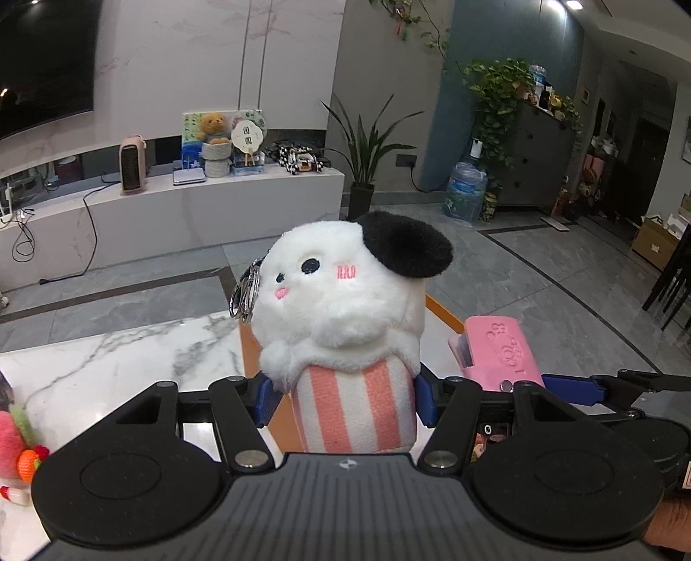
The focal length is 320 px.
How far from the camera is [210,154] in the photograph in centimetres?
126.5

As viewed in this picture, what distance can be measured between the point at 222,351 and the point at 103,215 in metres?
1.136

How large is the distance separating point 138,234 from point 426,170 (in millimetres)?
1879

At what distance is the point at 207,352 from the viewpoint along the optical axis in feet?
1.320

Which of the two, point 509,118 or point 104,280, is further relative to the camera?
point 509,118

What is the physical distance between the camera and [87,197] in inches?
41.00

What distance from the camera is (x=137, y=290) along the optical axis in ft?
3.569

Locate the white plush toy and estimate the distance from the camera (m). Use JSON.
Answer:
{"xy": [346, 311], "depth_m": 0.103}

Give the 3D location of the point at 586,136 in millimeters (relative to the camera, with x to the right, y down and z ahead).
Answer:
(3153, -2015, 3020)

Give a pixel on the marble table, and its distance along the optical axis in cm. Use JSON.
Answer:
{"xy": [108, 358], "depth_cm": 35.3}

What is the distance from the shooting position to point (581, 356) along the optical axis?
110.5 centimetres

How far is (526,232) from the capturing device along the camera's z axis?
2.244m

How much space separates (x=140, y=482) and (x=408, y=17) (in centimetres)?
216.8

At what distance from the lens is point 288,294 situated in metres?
0.114

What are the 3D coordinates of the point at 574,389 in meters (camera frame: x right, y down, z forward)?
(0.158, 0.069, 0.175)

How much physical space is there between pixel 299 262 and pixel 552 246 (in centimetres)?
256.5

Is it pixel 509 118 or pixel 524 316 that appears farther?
pixel 509 118

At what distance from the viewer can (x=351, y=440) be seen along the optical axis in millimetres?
104

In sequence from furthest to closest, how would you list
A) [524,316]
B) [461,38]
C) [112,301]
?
[461,38], [524,316], [112,301]
